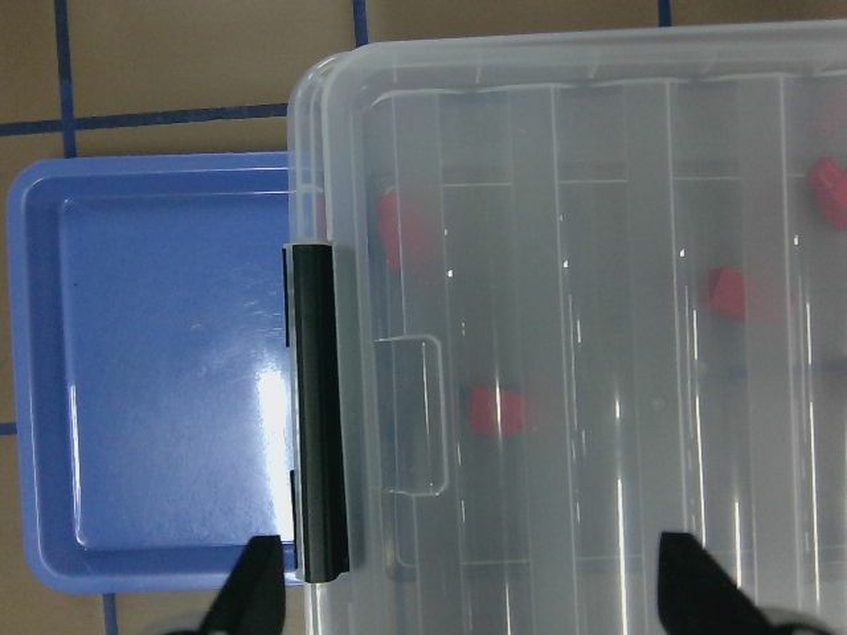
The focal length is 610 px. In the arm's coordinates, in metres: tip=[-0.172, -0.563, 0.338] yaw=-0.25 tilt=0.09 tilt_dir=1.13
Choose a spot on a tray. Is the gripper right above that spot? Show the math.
Tray: pixel (159, 385)
Spot straight below the gripper: (436, 383)
Error right in the image ≈ -0.220 m
Error up in the image ≈ 0.002 m
Image right, in the arm's axes = (cos(yaw), sin(yaw)) = (cos(-0.25), sin(-0.25)) = (0.969, -0.247)
Image up, in the arm's axes = (-sin(yaw), cos(yaw)) = (0.247, 0.969)
Move = error right · image right + error up · image up = -0.220 · (0.969, -0.247) + 0.002 · (0.247, 0.969) = (-0.213, 0.056) m
Target = tip + move = (-0.172, -0.563) + (-0.213, 0.056) = (-0.385, -0.507) m
Length of the move = √((-0.213)² + 0.056²) = 0.220 m
Lined up (within 0.02 m)? 0.220 ≥ 0.02, so no
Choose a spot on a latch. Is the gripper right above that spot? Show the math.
Latch: pixel (318, 410)
Spot straight below the gripper: (436, 383)
Error right in the image ≈ -0.066 m
Error up in the image ≈ 0.008 m (as if seen from straight overhead; perspective puts the point's pixel below the landing spot)
Image right, in the arm's axes = (cos(yaw), sin(yaw)) = (cos(-0.25), sin(-0.25)) = (0.969, -0.247)
Image up, in the arm's axes = (-sin(yaw), cos(yaw)) = (0.247, 0.969)
Move = error right · image right + error up · image up = -0.066 · (0.969, -0.247) + 0.008 · (0.247, 0.969) = (-0.062, 0.024) m
Target = tip + move = (-0.172, -0.563) + (-0.062, 0.024) = (-0.234, -0.539) m
Length of the move = √((-0.062)² + 0.024²) = 0.066 m
Lined up (within 0.02 m)? 0.066 ≥ 0.02, so no
